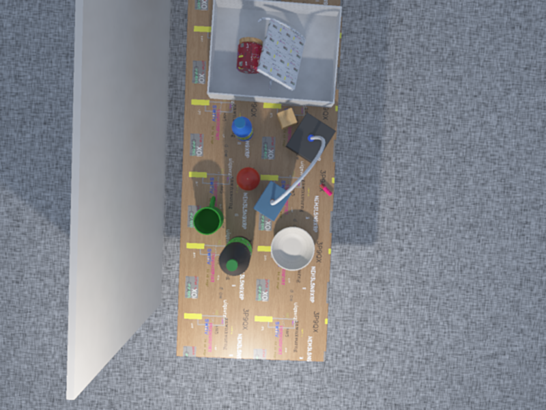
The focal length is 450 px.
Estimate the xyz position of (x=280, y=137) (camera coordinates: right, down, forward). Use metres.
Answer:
(0.026, -0.225, 1.488)

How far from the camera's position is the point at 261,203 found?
4.386 ft

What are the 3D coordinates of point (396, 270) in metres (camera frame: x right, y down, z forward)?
(0.607, 0.323, 2.199)

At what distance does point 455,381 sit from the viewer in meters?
2.226

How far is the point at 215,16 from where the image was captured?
56.25 inches

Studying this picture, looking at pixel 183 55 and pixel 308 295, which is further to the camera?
pixel 183 55

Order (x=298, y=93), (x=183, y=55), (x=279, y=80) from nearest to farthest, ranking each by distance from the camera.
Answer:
(x=279, y=80) < (x=298, y=93) < (x=183, y=55)

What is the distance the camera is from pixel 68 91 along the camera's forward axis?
2.145 m

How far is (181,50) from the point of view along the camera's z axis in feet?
7.028

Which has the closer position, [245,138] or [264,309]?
[245,138]

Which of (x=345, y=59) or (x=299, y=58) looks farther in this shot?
(x=345, y=59)

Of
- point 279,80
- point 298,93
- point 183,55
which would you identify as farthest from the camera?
point 183,55

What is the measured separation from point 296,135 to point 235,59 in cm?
32.5

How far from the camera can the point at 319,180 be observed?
1.495 meters

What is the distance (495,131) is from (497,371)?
3.880ft

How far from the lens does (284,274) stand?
150.8 centimetres

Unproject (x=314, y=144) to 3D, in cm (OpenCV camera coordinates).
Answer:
(13.5, -19.4, 144.0)

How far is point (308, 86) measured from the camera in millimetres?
1478

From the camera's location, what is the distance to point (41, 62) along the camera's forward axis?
2.138 m

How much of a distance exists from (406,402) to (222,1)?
1.989m

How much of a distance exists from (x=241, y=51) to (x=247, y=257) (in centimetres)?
64.1

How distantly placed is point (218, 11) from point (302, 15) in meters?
0.275

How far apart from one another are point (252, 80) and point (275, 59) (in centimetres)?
13.0
